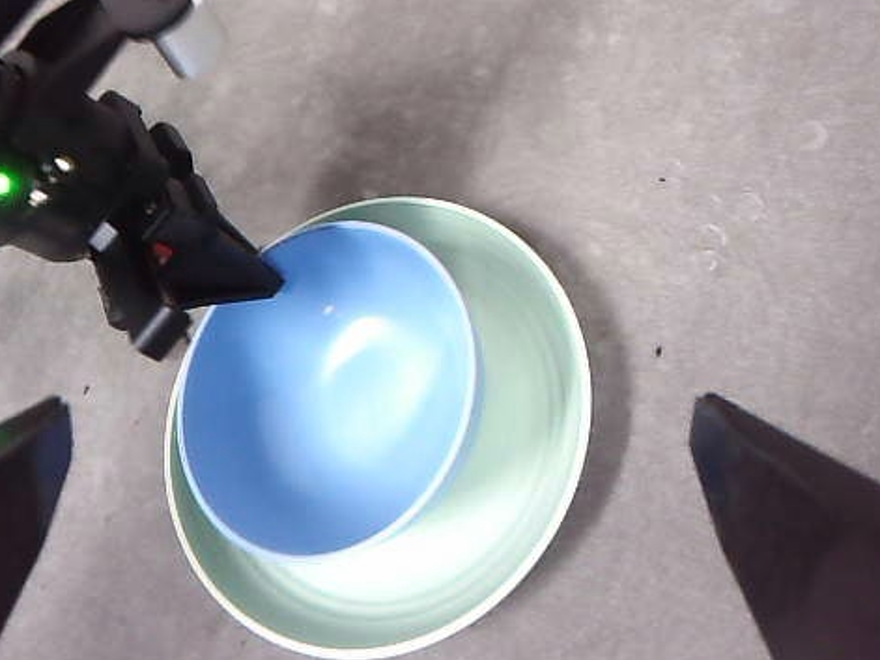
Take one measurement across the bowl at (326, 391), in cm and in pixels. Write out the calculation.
Real span ≈ 13.5 cm
Edge pixels: (326, 225), (326, 554)
Span in pixels = 554 − 225 = 329 px
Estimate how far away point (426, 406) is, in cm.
36.9
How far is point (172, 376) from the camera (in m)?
0.440
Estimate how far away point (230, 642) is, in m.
0.366
